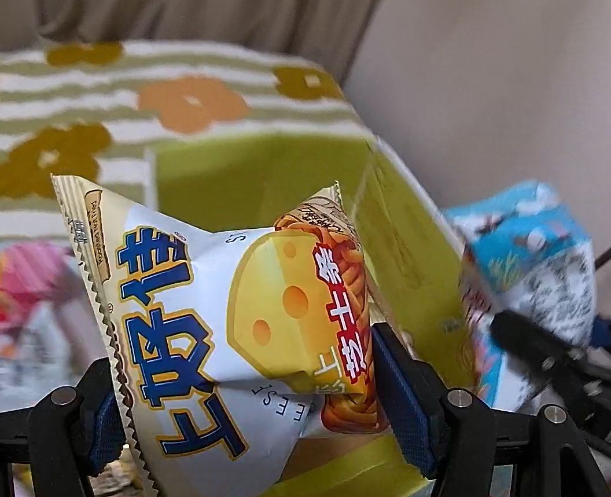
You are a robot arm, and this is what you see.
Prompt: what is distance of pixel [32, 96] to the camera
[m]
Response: 0.687 m.

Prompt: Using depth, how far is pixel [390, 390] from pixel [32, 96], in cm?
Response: 106.0 cm.

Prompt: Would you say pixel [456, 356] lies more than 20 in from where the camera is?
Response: No.

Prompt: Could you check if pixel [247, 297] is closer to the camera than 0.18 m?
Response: Yes.

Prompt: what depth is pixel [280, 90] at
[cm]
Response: 100.7 cm.

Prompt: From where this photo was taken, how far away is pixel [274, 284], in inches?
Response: 3.2 in.

